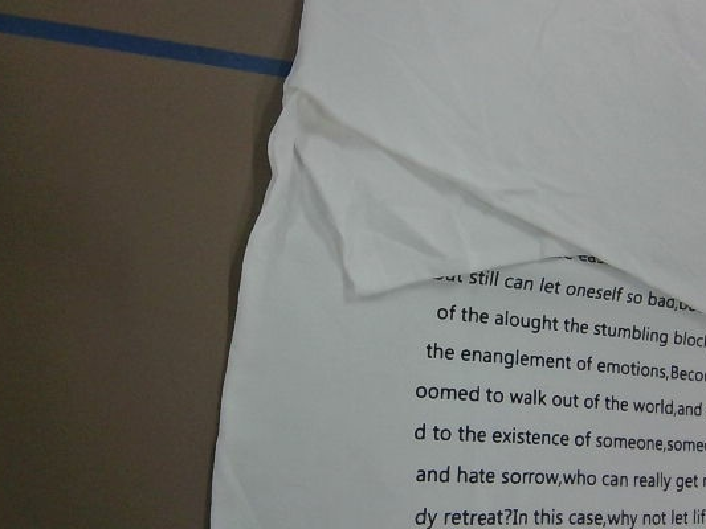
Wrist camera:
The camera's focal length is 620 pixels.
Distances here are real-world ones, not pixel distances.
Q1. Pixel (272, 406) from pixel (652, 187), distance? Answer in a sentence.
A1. The Euclidean distance from pixel (272, 406) to pixel (652, 187) measures 11.1 in.

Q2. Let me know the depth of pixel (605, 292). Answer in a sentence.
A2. Relative to the camera, pixel (605, 292) sits at a depth of 15.2 in.

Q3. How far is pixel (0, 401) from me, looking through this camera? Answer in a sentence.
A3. The photo places pixel (0, 401) at a depth of 10.9 in.

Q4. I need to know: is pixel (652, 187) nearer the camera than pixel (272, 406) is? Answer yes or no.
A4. no

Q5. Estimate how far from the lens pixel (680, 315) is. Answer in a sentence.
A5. The camera depth at pixel (680, 315) is 15.8 in.

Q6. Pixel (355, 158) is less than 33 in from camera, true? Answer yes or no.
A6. yes

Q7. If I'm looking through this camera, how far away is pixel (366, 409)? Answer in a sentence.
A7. The camera depth at pixel (366, 409) is 12.9 in.

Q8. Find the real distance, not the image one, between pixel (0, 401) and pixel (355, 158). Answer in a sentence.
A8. The estimated distance from pixel (355, 158) to pixel (0, 401) is 8.4 in.

